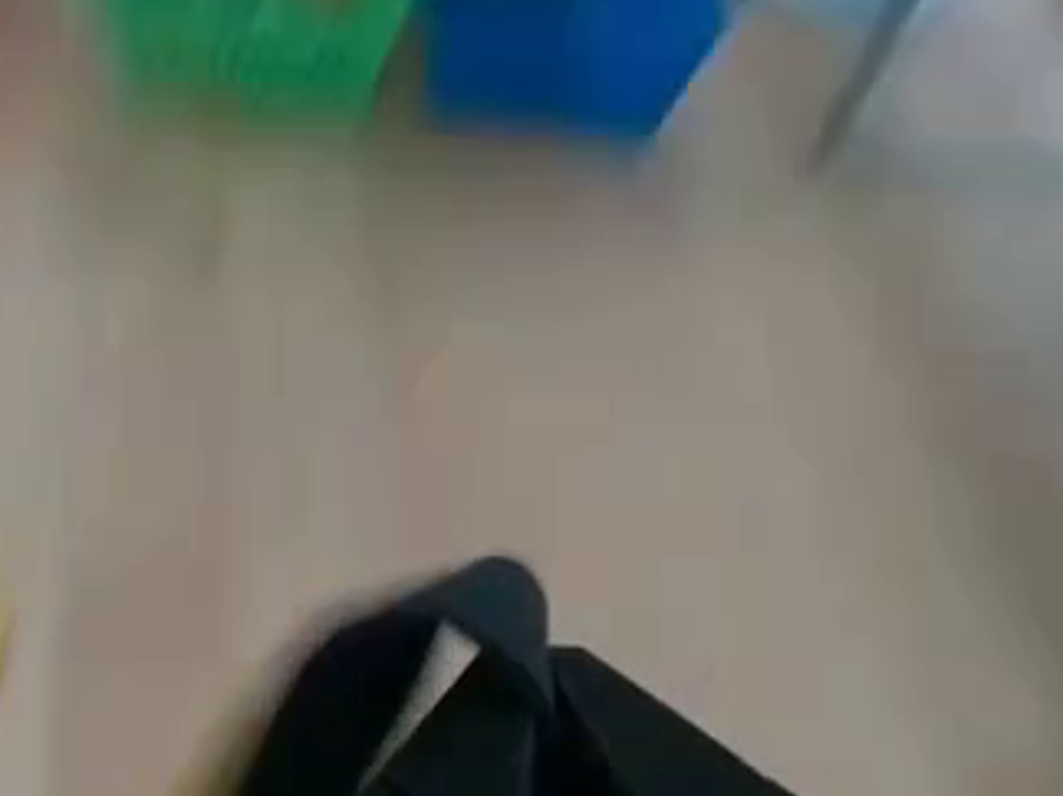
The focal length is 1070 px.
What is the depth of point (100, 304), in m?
0.333
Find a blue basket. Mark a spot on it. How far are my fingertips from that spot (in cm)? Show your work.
Where the fingertips would meet: at (551, 691), depth: about 10.9 cm
Blue basket: at (570, 57), depth: about 39.7 cm
Forward = object depth - fingertip depth = 39.7 - 10.9 = 28.8 cm
Right of the fingertips: about 3.6 cm
Down from the fingertips: about -18.7 cm
Total distance = sqrt(forward^2 + right^2 + down^2) = sqrt(28.8^2 + 3.6^2 + (-18.7)^2) = 34.5 cm
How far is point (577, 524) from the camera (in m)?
0.318
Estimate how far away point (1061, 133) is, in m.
0.481
